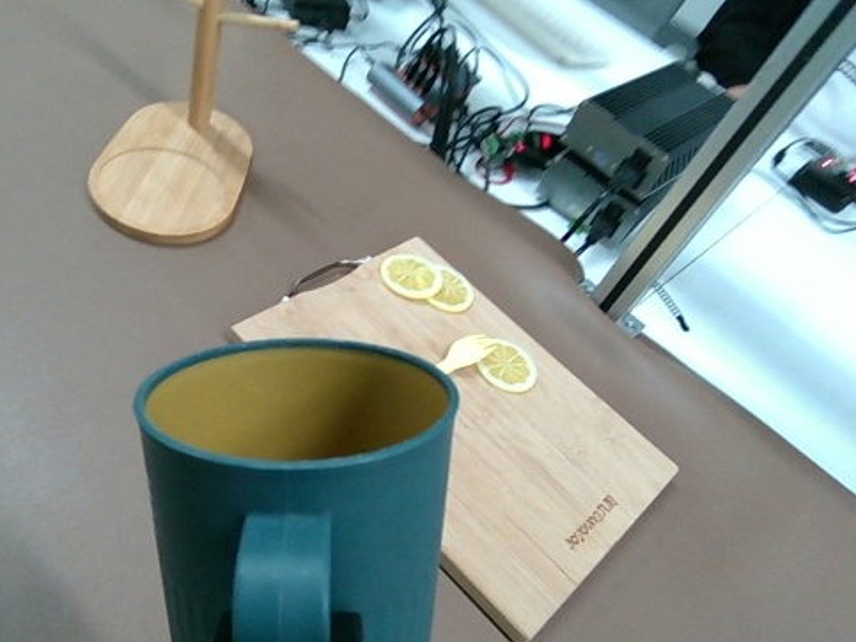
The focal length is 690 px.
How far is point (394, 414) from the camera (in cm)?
18.8
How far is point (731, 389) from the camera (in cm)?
71.7
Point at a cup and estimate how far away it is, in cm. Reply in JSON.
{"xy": [263, 522], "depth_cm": 13.2}
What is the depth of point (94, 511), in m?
0.46
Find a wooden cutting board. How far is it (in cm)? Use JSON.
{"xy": [553, 474], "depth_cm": 55.8}
